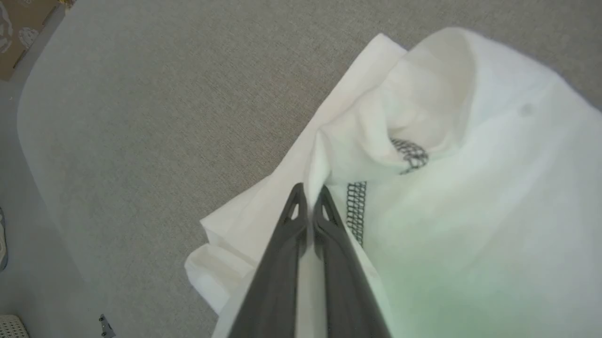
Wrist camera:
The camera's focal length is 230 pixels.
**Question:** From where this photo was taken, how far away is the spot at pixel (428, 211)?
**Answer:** 13.9 centimetres

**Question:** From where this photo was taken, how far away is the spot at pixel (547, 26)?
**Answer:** 14.4 centimetres

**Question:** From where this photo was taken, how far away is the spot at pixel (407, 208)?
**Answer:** 13.7 centimetres

